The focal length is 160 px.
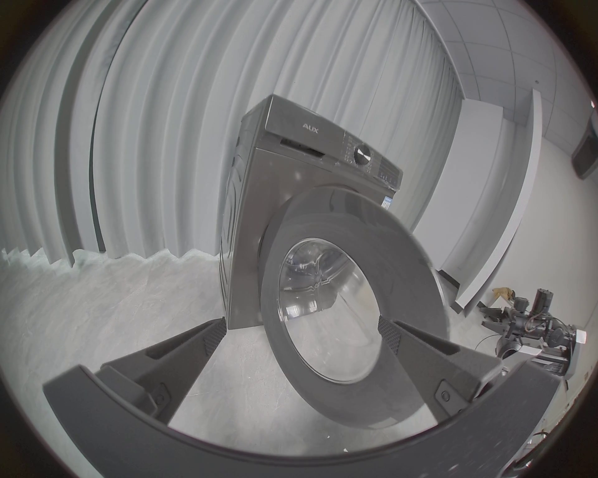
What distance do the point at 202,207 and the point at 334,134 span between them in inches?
30.52

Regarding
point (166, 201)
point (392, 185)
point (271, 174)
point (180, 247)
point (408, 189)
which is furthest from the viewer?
point (408, 189)

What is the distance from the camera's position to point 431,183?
186.9cm

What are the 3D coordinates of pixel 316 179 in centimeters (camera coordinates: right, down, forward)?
(4.9, -15.7, 41.3)

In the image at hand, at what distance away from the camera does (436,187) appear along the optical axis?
6.401 ft

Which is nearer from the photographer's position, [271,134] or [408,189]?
[271,134]

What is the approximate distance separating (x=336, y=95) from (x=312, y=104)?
19.7 cm

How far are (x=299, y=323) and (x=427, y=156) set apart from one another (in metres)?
2.274

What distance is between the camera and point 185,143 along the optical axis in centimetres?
59.5

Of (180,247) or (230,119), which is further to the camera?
(180,247)

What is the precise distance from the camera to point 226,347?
0.551m

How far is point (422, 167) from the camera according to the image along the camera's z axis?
5.144ft

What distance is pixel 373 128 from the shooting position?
100.0 centimetres

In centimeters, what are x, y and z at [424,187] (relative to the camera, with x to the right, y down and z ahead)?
(170.6, -69.4, 178.5)

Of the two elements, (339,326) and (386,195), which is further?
(339,326)

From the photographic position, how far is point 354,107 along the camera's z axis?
87.0 centimetres

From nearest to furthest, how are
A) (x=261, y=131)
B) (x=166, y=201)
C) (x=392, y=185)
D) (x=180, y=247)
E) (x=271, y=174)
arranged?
(x=261, y=131), (x=271, y=174), (x=392, y=185), (x=166, y=201), (x=180, y=247)

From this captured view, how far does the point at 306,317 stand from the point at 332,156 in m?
0.777

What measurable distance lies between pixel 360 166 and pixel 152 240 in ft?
3.604

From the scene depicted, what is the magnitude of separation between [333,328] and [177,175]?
1.125 meters

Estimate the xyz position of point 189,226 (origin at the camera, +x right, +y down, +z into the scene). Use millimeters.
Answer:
(-640, -72, 848)

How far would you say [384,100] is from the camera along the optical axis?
89.6cm

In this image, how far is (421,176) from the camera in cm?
166.0
